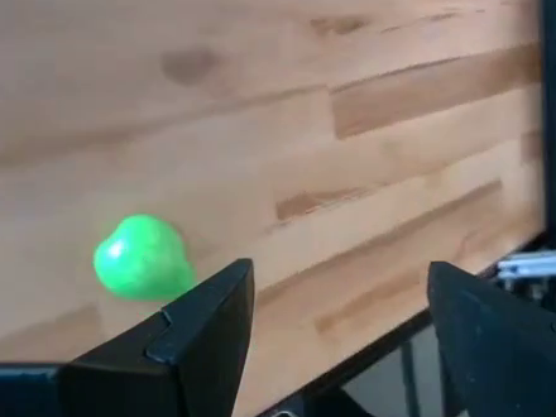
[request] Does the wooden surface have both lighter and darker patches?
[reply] Yes, the wooden surface has both lighter and darker patches.
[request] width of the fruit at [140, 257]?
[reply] 0.050 m.
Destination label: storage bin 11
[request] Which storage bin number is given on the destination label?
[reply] The destination label gives storage bin 11.
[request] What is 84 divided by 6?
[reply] 14
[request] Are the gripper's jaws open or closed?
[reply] Open
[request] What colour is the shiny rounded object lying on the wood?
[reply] The shiny rounded object is bright green.
